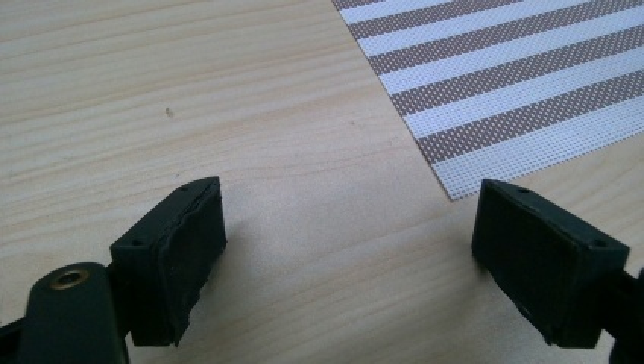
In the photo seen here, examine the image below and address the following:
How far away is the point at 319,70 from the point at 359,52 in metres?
0.020

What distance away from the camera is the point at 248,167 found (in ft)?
0.380

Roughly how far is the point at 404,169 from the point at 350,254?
37mm

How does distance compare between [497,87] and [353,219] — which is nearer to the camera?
[353,219]

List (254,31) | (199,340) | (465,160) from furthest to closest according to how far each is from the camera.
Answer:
(254,31)
(465,160)
(199,340)

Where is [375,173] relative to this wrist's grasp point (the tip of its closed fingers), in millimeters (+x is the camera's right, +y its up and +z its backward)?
(9, 10, -1)

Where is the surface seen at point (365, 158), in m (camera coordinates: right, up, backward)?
(0.015, 0.008, -0.118)

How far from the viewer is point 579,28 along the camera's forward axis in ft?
0.499

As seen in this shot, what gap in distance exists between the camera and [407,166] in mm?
117

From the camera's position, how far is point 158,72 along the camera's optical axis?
0.451ft

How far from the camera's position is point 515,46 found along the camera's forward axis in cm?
14.6

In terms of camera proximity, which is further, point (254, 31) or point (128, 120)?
point (254, 31)

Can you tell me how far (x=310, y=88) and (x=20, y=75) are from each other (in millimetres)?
121

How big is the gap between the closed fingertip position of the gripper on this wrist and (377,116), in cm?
3.7

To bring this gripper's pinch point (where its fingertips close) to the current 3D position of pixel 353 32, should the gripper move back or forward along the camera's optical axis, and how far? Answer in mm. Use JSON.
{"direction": "forward", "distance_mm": 36}

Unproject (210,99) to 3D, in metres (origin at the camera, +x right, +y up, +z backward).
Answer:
(-0.044, 0.033, -0.131)

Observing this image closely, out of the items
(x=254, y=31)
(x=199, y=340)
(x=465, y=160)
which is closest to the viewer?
(x=199, y=340)

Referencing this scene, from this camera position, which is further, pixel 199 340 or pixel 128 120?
pixel 128 120

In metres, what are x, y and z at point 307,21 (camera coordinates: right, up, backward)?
(-0.007, 0.075, -0.153)

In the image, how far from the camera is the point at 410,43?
0.146 meters

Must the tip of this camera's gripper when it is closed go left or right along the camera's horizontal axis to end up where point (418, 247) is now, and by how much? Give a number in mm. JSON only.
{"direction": "right", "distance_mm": 20}

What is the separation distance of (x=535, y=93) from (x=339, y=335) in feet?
0.396

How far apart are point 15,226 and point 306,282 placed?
3.75 inches

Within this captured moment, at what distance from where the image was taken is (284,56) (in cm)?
14.2

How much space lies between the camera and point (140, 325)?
6.5 centimetres

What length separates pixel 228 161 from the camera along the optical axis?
11.7cm

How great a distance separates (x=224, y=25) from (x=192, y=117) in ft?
0.179
